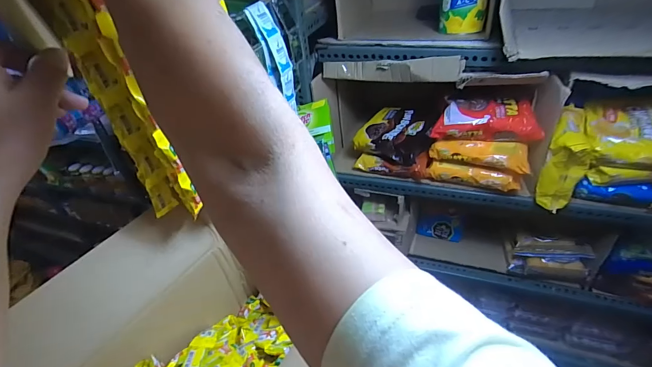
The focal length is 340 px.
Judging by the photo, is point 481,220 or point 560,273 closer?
point 560,273

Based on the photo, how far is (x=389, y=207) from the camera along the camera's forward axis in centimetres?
109.6

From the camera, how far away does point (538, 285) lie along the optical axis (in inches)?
40.62

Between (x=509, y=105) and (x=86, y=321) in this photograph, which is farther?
(x=509, y=105)

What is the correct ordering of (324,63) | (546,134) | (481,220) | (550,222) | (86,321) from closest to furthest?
(86,321), (546,134), (324,63), (550,222), (481,220)

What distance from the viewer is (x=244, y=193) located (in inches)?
7.08

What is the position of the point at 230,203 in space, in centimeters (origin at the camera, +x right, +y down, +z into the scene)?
(-5.1, 1.1, 18.3)

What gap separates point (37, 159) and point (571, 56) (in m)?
0.80

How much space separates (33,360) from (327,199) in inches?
19.15

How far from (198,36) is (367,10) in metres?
1.10

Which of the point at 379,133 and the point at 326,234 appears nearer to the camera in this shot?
the point at 326,234

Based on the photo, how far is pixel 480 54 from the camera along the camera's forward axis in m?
0.73

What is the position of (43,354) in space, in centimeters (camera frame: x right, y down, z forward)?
(-35.8, 21.6, 43.2)

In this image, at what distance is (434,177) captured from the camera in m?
0.89

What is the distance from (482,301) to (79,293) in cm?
115.8

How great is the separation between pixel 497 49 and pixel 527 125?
0.17 m

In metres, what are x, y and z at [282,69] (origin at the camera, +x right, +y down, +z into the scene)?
(-0.078, -0.205, 0.616)

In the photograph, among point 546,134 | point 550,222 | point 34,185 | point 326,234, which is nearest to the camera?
point 326,234

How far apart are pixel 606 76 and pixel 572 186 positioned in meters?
0.24

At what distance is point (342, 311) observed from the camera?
0.501 ft

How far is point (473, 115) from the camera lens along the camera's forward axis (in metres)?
0.78

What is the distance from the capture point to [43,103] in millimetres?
231

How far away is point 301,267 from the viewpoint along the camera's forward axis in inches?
6.28
